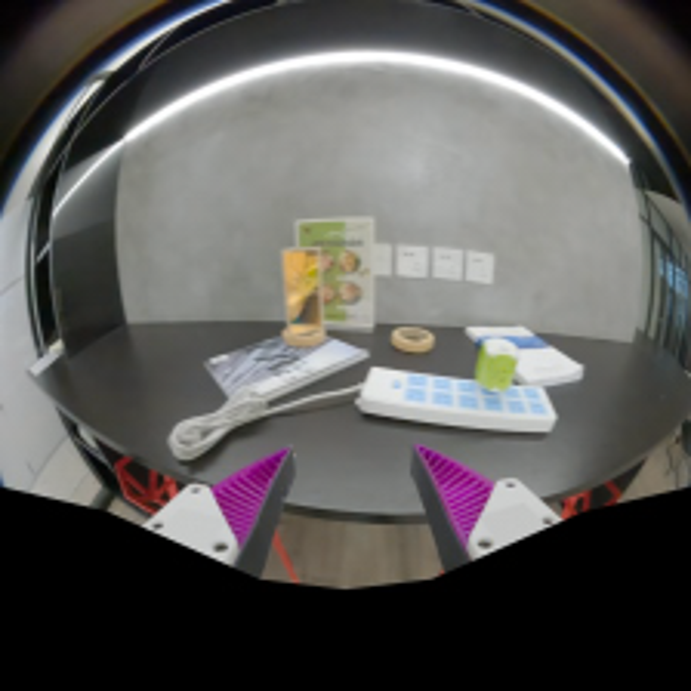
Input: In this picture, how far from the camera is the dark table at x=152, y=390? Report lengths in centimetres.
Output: 45.9
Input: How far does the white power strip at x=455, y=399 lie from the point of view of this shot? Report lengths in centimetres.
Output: 38.3
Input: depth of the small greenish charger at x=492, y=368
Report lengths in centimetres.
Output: 35.9
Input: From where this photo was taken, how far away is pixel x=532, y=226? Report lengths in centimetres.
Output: 61.2
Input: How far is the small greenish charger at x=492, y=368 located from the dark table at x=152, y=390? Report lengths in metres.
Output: 0.639
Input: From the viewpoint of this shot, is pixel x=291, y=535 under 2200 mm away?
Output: Yes
